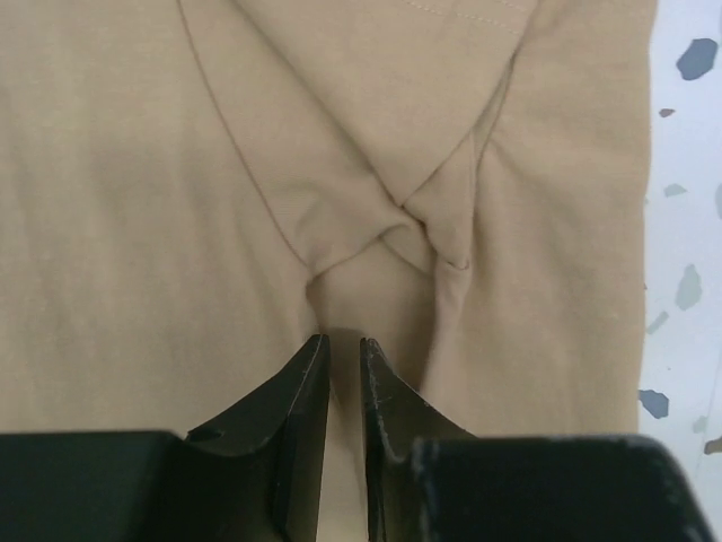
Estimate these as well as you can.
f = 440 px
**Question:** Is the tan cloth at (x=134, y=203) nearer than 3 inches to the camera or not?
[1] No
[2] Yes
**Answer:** [1] No

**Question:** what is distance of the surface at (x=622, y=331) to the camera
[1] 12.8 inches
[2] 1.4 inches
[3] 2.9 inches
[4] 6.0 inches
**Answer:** [4] 6.0 inches

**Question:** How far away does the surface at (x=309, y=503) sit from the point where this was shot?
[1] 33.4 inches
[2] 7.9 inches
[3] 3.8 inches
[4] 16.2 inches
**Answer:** [3] 3.8 inches

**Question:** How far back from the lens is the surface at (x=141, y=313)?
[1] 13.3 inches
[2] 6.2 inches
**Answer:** [2] 6.2 inches

